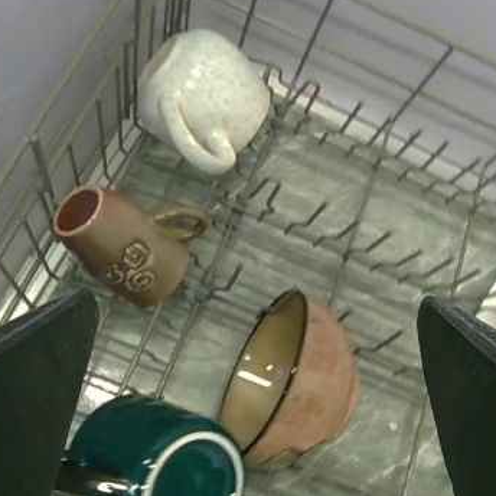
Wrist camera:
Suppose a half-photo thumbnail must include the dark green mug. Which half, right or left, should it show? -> left
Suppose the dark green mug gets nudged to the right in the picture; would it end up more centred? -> yes
